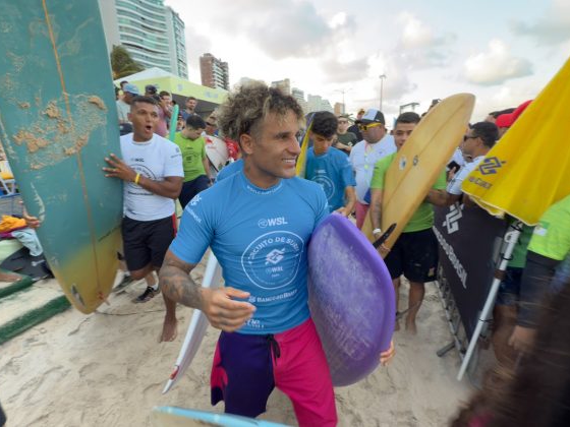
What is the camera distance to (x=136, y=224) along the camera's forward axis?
2.75 meters

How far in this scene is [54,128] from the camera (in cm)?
220

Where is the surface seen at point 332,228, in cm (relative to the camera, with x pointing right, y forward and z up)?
(20, 125, -6)

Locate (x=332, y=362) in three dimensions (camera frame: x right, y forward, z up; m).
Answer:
(0.24, 1.52, -0.77)

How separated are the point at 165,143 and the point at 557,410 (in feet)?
9.45

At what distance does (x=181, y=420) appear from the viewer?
0.70 meters

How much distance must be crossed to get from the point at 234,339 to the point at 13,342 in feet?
8.97

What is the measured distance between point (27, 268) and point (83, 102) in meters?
2.60

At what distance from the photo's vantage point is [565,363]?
15.5 inches

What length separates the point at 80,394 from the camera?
7.32 feet

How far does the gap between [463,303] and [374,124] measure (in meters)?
2.52

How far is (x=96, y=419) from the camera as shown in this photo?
206cm

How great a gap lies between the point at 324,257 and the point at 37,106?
7.55 ft

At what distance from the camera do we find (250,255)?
4.31ft

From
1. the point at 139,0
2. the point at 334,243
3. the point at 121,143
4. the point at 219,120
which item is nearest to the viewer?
the point at 334,243

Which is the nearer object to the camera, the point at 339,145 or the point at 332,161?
the point at 332,161

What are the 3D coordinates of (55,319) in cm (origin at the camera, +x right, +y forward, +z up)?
(-247, 311, -114)

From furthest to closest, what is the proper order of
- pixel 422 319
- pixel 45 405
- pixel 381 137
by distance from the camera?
pixel 381 137, pixel 422 319, pixel 45 405

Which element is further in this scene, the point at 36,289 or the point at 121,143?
the point at 36,289

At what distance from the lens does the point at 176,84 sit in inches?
726

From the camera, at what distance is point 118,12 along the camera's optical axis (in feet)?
239

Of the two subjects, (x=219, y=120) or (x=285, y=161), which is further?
(x=219, y=120)

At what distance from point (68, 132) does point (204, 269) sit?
98.1 inches
